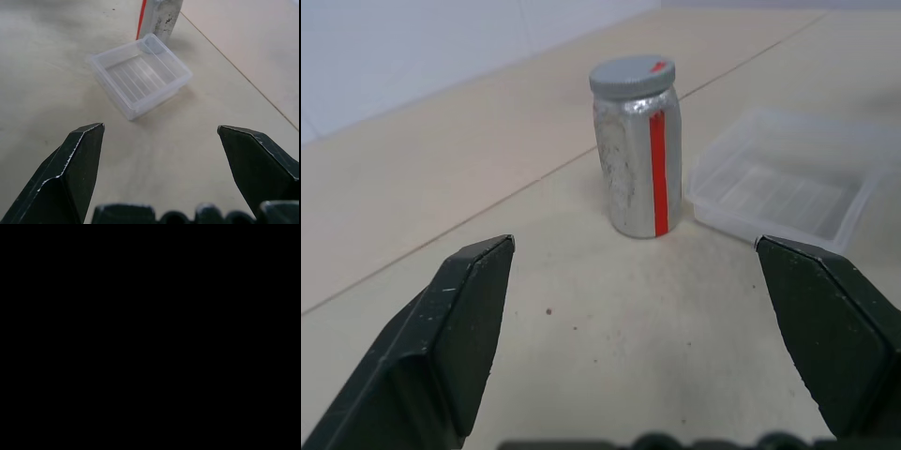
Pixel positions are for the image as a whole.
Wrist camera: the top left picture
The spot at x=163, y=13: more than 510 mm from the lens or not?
nope

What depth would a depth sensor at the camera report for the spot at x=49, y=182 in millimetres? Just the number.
56

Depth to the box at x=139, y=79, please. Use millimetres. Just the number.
268

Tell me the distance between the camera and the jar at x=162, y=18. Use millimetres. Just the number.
254

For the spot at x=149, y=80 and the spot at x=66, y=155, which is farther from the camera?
spot at x=149, y=80

